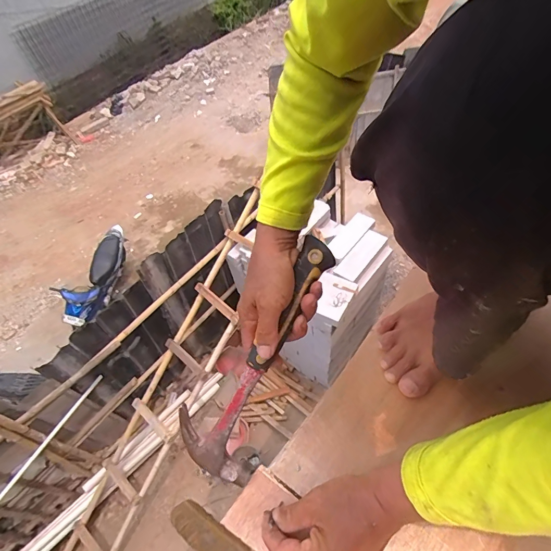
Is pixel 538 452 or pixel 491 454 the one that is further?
pixel 491 454

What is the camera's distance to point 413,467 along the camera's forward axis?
301 mm

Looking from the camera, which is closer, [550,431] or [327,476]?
[550,431]

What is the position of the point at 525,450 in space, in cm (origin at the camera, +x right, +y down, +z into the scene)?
(16.0, 11.2, 23.7)

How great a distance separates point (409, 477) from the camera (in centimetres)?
29.8

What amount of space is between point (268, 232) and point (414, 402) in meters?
0.266

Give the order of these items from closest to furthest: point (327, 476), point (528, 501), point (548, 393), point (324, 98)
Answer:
point (528, 501)
point (324, 98)
point (327, 476)
point (548, 393)

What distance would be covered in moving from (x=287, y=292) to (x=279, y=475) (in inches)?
8.05

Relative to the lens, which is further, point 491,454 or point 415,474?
point 415,474

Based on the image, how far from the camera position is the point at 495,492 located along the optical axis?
24.8 cm

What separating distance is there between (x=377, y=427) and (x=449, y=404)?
9.4 cm

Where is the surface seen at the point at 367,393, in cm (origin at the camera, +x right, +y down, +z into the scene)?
(11.2, 14.4, 45.0)

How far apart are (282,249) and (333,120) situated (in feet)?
0.448

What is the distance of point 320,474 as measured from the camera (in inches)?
15.88

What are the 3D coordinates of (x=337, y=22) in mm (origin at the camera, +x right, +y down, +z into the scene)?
(45, -183, 267)

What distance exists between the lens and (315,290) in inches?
15.63

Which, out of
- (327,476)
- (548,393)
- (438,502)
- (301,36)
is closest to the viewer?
(438,502)

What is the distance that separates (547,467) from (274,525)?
0.781ft

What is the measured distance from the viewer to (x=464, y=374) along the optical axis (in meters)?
0.373

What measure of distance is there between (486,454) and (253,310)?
0.771 ft

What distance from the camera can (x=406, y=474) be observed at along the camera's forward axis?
0.302 metres

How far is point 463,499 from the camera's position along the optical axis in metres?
0.269

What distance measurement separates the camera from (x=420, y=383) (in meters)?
0.437
